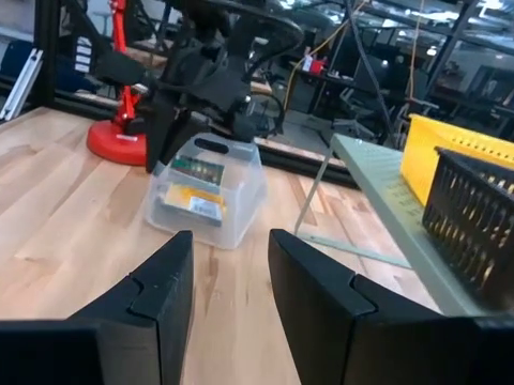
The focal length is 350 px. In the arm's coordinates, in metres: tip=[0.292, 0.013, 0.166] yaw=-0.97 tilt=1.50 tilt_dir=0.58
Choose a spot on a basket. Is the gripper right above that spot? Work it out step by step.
Basket: at (487, 218)
Spot straight below the gripper: below the picture
Gap right in the picture ≈ 0.131 m
Gap up in the picture ≈ 0.057 m
Picture right, in the arm's axes = (cos(yaw), sin(yaw)) = (cos(-0.97), sin(-0.97)) = (0.565, -0.825)
Picture up, in the arm's axes = (-sin(yaw), cos(yaw)) = (0.825, 0.565)
Move = gap right × picture right + gap up × picture up = 0.131 × (0.565, -0.825) + 0.057 × (0.825, 0.565) = (0.121, -0.076) m
Goal = tip + move = (0.292, 0.013) + (0.121, -0.076) = (0.413, -0.063) m
Length of the move = √(0.121² + (-0.076)²) = 0.143 m
Lined up (within 0.02 m)? 0.143 ≥ 0.02, so no
